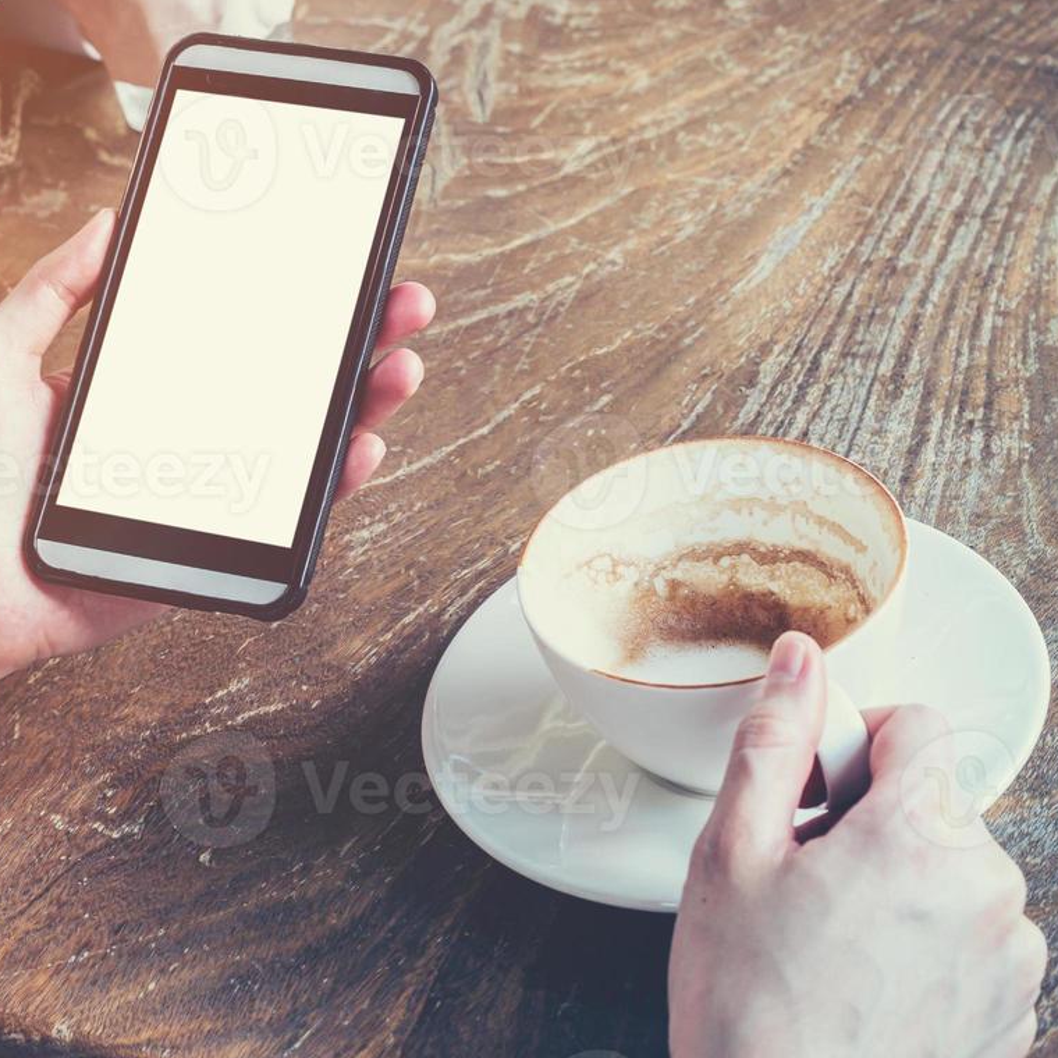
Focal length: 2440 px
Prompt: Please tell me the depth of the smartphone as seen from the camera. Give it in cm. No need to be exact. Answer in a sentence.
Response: The smartphone lies at roughly 63 centimeters from the camera.

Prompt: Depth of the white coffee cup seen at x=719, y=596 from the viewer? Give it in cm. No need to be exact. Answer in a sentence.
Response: Relative to the camera, the white coffee cup seen at x=719, y=596 sits at a depth of 58 centimeters.

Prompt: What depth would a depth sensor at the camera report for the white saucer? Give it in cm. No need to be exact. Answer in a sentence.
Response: The white saucer sits 55 centimeters from the camera.

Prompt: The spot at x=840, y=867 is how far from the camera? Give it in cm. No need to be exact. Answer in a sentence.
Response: The distance between the camera and the spot at x=840, y=867 comes out to 51 centimeters.

